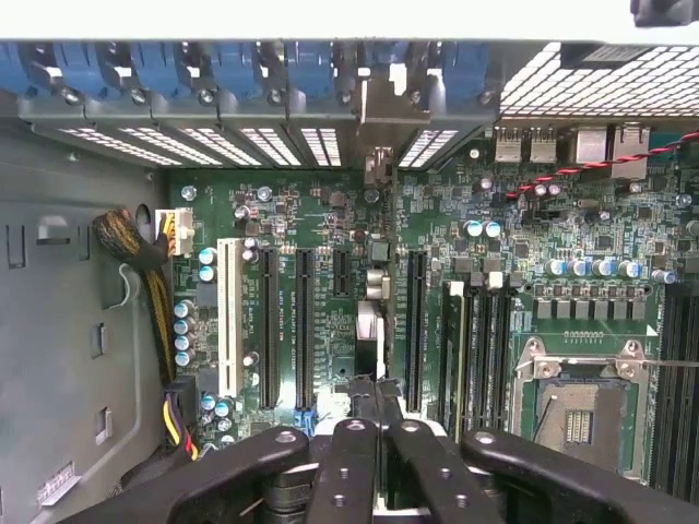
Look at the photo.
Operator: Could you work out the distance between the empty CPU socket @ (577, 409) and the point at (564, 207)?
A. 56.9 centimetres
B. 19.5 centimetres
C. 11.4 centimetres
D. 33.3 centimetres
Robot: C
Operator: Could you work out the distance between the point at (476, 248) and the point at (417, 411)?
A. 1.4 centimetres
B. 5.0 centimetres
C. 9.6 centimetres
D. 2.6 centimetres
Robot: C
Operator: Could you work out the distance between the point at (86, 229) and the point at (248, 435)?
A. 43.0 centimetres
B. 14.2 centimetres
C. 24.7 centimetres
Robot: B
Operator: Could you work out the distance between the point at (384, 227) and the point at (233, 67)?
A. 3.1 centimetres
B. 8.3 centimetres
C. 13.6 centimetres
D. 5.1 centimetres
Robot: C
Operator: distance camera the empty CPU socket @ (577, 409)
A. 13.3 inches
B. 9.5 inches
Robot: B
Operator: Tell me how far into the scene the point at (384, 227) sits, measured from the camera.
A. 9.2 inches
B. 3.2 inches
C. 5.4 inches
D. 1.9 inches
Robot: A
